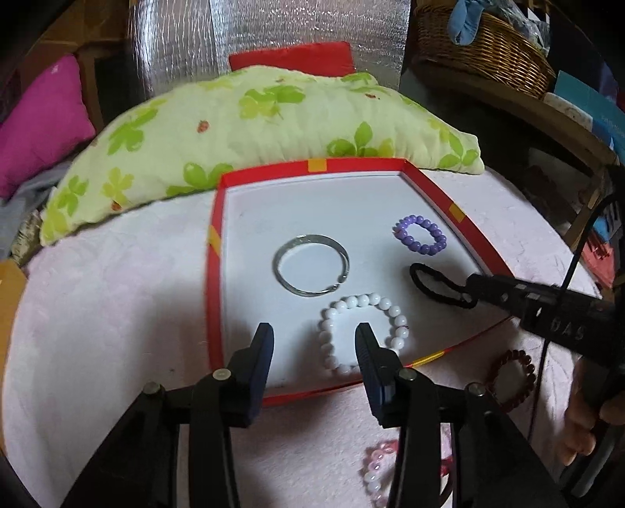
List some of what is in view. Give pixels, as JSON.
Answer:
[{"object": "white bead bracelet", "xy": [400, 321]}]

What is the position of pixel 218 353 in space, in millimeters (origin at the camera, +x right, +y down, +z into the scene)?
(-60, 55, 139)

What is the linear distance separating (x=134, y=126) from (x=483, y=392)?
0.46 metres

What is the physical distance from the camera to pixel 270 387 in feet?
0.46

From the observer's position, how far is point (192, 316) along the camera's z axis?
0.581 ft

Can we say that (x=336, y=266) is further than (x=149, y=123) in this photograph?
No

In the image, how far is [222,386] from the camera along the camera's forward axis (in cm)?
6.9

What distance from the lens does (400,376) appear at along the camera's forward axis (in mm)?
75

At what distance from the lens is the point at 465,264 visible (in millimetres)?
217

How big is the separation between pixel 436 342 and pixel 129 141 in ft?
1.47

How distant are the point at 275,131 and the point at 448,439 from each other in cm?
36.9

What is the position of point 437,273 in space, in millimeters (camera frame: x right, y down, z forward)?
(115, 5, 199)

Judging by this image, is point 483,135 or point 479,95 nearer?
point 479,95

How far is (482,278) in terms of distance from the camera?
141 mm

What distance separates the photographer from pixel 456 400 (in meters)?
0.07

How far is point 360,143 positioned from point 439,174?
0.577 feet

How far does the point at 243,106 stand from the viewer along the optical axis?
27.0cm

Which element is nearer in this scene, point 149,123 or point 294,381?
point 294,381
